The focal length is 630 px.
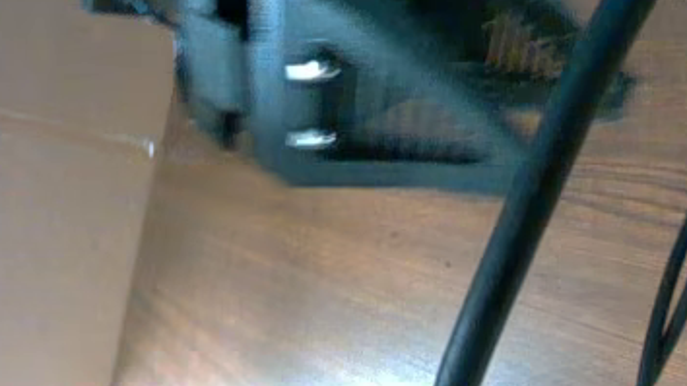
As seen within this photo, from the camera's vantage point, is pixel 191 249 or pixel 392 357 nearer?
pixel 392 357

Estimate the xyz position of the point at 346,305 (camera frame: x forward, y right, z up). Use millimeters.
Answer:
(567, 5, -101)

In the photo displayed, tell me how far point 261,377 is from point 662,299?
0.441 meters

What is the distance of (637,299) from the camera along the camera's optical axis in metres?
0.344

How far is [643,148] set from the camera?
1.172 ft

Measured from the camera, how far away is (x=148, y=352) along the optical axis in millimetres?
913

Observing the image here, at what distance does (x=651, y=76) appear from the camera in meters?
0.362

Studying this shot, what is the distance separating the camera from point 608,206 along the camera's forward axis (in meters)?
0.370

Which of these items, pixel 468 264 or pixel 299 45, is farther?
pixel 468 264

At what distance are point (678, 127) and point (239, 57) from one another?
278 mm

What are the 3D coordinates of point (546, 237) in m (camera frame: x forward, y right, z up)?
(0.405, 0.135, -0.030)

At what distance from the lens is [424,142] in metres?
0.165

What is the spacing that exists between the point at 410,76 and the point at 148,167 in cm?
90.8

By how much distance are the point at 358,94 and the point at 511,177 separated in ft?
0.155

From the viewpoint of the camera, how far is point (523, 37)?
18.9cm

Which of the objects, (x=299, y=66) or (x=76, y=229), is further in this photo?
(x=76, y=229)

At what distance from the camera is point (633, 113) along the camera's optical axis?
1.206 feet
